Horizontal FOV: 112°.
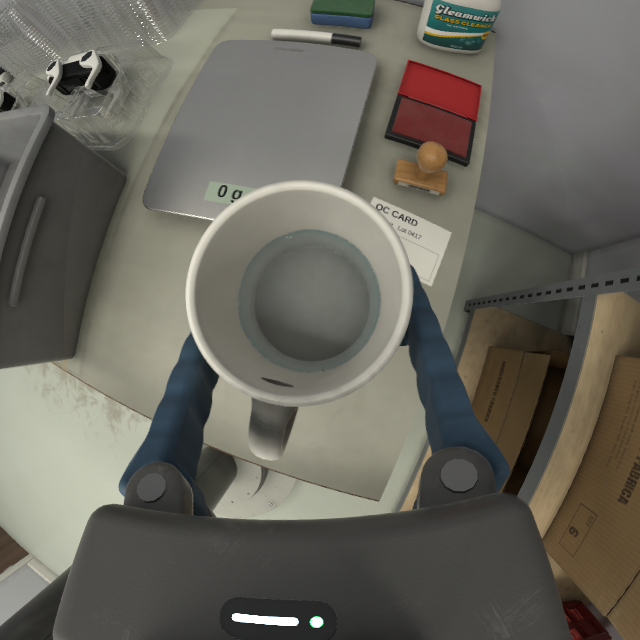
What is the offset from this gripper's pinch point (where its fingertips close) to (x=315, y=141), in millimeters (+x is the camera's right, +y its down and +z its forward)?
(-1, -189, 156)

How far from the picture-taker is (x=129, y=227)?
0.371m

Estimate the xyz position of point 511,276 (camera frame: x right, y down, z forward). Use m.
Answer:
(0.718, -0.163, 1.071)

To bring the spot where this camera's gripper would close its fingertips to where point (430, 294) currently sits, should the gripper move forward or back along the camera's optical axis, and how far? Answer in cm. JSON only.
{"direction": "forward", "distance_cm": 17.3}

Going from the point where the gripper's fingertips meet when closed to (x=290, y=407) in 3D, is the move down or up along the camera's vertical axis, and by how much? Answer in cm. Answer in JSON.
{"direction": "down", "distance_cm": 4.7}

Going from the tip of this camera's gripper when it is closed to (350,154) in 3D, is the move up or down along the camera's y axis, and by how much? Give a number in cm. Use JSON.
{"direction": "up", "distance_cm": 17.1}

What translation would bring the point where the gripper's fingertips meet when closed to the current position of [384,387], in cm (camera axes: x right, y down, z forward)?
(7.6, 8.8, 17.5)

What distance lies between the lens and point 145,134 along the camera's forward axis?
14.68 inches

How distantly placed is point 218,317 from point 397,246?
76 mm

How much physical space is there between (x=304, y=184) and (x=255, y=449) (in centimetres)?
10.3

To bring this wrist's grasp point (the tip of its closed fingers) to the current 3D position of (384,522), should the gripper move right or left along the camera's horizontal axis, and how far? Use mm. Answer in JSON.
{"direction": "right", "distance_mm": 16}

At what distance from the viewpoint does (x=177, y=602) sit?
1.48 inches

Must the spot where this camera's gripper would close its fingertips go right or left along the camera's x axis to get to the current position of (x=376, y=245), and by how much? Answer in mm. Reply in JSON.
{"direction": "right", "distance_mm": 27}

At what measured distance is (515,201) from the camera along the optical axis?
90.2 centimetres

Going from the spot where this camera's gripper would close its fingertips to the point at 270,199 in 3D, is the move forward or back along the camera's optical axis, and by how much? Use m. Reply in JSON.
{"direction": "back", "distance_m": 0.062}

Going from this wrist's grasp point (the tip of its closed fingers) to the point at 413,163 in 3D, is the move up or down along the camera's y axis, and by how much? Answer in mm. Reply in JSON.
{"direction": "up", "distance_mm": 167}

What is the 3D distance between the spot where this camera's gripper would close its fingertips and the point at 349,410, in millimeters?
214

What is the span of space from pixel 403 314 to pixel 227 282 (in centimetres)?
7.9

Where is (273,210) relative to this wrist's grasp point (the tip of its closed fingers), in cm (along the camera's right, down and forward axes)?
(-1.4, -3.0, -5.2)

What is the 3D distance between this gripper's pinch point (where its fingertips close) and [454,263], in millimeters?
240
